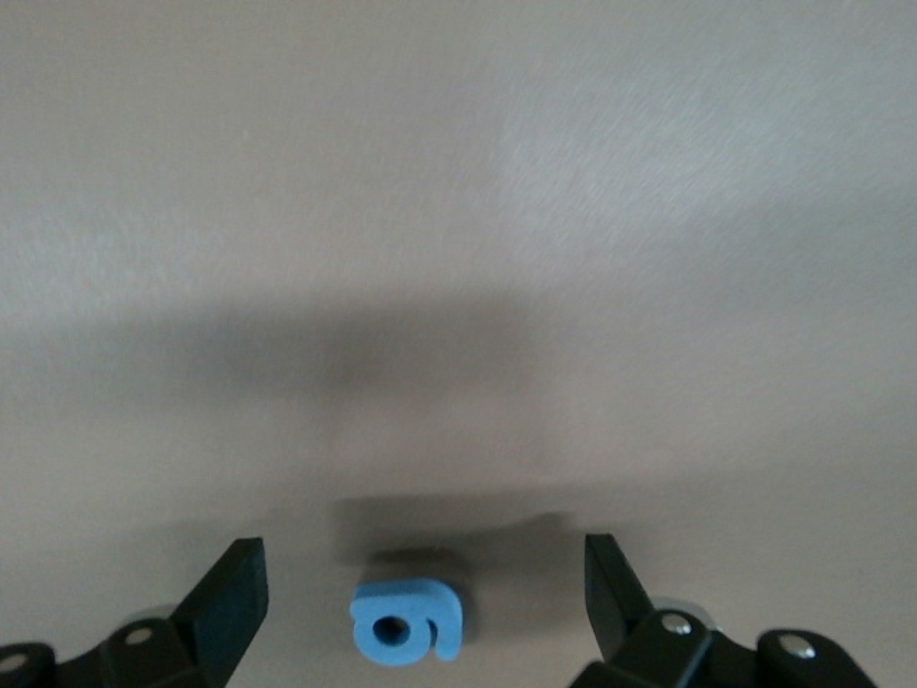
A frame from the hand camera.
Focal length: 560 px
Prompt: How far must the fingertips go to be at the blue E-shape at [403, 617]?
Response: 0.8 in

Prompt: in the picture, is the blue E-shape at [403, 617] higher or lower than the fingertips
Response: lower

